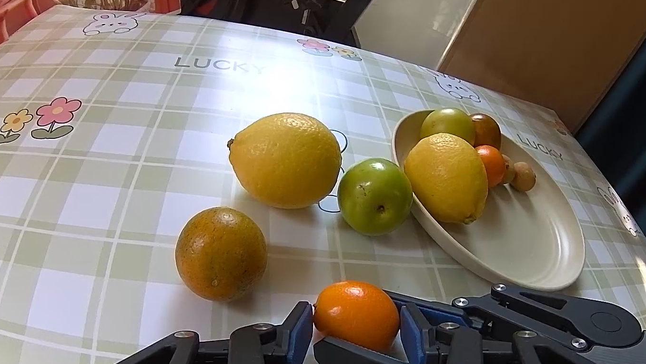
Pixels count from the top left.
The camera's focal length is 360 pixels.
### Against the small orange located at 492,159, is the lemon located at 286,157 farther from or nearer to the camera? Reply farther or closer.
Closer

### Can you tell me if the green apple located at 373,191 is right or left of the cream plate located at 527,238 in this shot?
Left

### With the gripper camera view in mind, would the green apple located at 373,191 be narrower than 10 centimetres? Write 1 for yes and 0 for no.
1

### To get to the cream plate located at 527,238, does the small orange located at 492,159 need to travel up or down in the frame?
Down

### To bring the green apple located at 373,191 to the small orange located at 492,159, should the robot move it toward the left or the right side of the image?
Right

### To end up at the lemon located at 286,157, should the cream plate located at 527,238 be nudged left or right?
Left

### Given the cream plate located at 527,238, is the lemon located at 286,157 down or up from it in the picture?
Up

